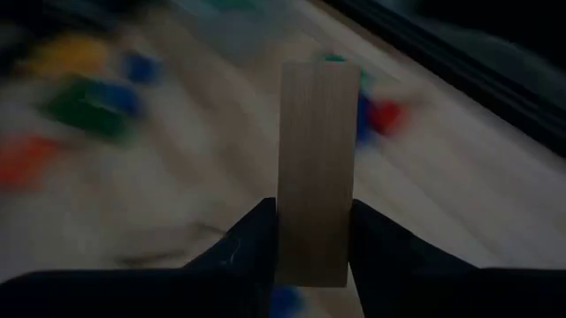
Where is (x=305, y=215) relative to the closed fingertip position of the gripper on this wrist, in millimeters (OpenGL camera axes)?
(-4, 0, 15)

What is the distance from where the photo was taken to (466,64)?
1.097 ft

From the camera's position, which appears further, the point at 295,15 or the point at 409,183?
the point at 295,15

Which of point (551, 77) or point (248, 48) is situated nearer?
point (248, 48)

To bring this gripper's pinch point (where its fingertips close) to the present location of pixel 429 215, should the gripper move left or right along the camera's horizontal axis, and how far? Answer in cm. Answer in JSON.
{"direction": "right", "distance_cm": 12.6}

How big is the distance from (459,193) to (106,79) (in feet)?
1.530

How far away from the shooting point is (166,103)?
37.0 centimetres

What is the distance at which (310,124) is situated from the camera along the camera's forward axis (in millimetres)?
92

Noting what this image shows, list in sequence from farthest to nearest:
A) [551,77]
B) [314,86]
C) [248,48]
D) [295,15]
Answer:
[551,77], [295,15], [248,48], [314,86]

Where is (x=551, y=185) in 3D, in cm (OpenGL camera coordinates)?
(25.6, -2.4, -27.3)

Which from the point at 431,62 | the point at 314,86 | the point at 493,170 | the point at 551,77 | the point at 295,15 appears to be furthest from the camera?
the point at 551,77

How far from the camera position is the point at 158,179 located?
1.040ft

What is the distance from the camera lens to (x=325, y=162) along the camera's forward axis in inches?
3.66

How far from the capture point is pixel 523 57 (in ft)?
4.656

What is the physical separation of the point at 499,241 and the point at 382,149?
0.133 metres

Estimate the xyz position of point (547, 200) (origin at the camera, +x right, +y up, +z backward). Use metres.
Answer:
(0.246, -0.038, -0.266)

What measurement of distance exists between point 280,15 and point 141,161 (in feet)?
0.851

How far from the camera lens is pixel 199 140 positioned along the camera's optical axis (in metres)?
0.337

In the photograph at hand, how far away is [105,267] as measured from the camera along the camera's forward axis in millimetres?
276

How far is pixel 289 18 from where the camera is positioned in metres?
0.408

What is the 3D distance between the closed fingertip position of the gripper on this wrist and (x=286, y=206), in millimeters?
18

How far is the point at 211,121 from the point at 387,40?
255 millimetres

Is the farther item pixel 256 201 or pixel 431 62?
pixel 431 62

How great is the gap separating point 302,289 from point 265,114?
7.78 inches

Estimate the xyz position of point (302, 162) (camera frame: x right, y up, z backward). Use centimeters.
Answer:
(0.6, -0.1, -9.3)

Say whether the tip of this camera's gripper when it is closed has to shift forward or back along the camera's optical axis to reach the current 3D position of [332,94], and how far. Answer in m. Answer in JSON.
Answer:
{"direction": "back", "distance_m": 0.018}

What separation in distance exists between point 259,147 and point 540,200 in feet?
0.918
